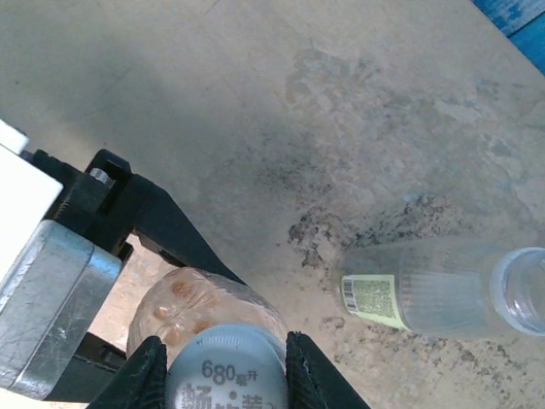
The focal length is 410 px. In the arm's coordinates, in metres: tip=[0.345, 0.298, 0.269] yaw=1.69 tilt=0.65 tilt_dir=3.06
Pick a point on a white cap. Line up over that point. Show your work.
White cap: at (227, 406)
Going straight down, the gripper lands at: (227, 355)
Offset right in the image ≈ -0.001 m
Offset up in the image ≈ -0.010 m
Image right, in the arm's axes = (cos(yaw), sin(yaw)) = (cos(1.69), sin(1.69)) = (-0.119, 0.993)
Image up, in the arm's axes = (-sin(yaw), cos(yaw)) = (-0.993, -0.119)
Move = offset right × image right + offset up × image up = -0.001 × (-0.119, 0.993) + (-0.010) × (-0.993, -0.119) = (0.010, 0.000) m
Goal = tip + move = (0.345, 0.298) + (0.010, 0.000) = (0.355, 0.298) m
Distance to move = √(0.010² + 0.000²) = 0.010 m
Already lined up (within 0.02 m)? 0.010 < 0.02, so yes
